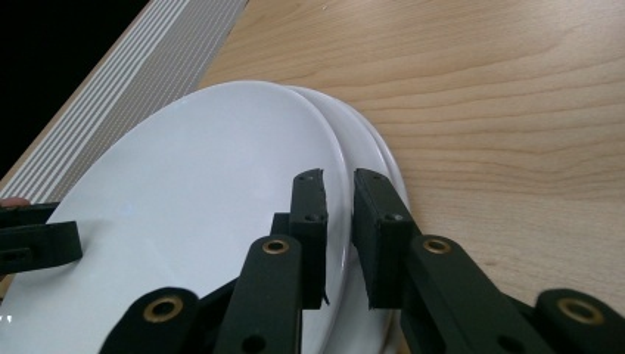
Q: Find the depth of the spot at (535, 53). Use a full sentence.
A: The range from the camera to the spot at (535, 53) is 14.1 centimetres.
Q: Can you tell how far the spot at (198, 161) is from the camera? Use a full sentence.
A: From the lens, the spot at (198, 161) is about 19.0 centimetres away.
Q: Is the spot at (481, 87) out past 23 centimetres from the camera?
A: no
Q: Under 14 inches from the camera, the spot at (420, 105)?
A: yes
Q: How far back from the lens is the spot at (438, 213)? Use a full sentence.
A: The spot at (438, 213) has a depth from the camera of 12.4 centimetres.
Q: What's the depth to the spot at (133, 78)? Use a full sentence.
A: The spot at (133, 78) appears at a camera distance of 38.8 centimetres.
